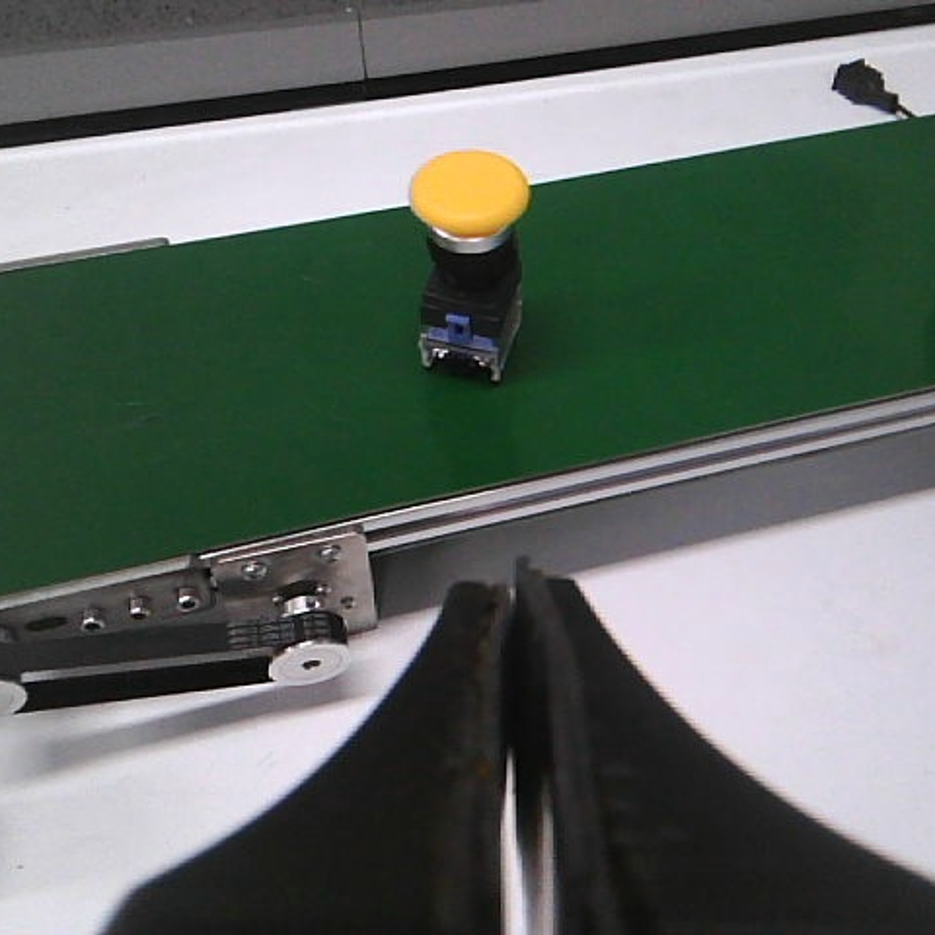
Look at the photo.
Range to the yellow button @ column 470, row 193? (in centimeters) The camera sees the yellow button @ column 470, row 193 at a depth of 28.5 cm.
width check, the yellow button @ column 470, row 193 vs 1.4 cm: is it wider
Answer yes or no. yes
